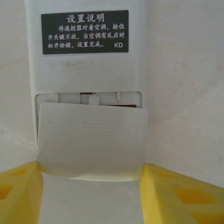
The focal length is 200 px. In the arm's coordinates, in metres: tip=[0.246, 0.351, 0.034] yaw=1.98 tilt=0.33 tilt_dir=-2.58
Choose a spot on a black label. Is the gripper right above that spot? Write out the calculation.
Black label: pixel (84, 32)
Where the gripper would land: (92, 173)
Error right in the picture ≈ -0.003 m
Error up in the picture ≈ 0.063 m
Picture right, in the arm's axes = (cos(yaw), sin(yaw)) = (cos(1.98), sin(1.98)) = (-0.398, 0.917)
Picture up, in the arm's axes = (-sin(yaw), cos(yaw)) = (-0.917, -0.398)
Move = error right * picture right + error up * picture up = -0.003 * (-0.398, 0.917) + 0.063 * (-0.917, -0.398) = (-0.057, -0.028) m
Goal = tip + move = (0.246, 0.351) + (-0.057, -0.028) = (0.189, 0.323) m
Length of the move = sqrt((-0.057)^2 + (-0.028)^2) = 0.064 m
Lined up (within 0.02 m)? 0.064 >= 0.02, so no
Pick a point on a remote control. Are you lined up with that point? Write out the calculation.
Remote control: pixel (85, 74)
Where the gripper would land: (92, 173)
Error right in the picture ≈ -0.003 m
Error up in the picture ≈ 0.046 m
Picture right, in the arm's axes = (cos(yaw), sin(yaw)) = (cos(1.98), sin(1.98)) = (-0.398, 0.917)
Picture up, in the arm's axes = (-sin(yaw), cos(yaw)) = (-0.917, -0.398)
Move = error right * picture right + error up * picture up = -0.003 * (-0.398, 0.917) + 0.046 * (-0.917, -0.398) = (-0.041, -0.021) m
Goal = tip + move = (0.246, 0.351) + (-0.041, -0.021) = (0.205, 0.330) m
Length of the move = sqrt((-0.041)^2 + (-0.021)^2) = 0.046 m
Lined up (within 0.02 m)? 0.046 >= 0.02, so no
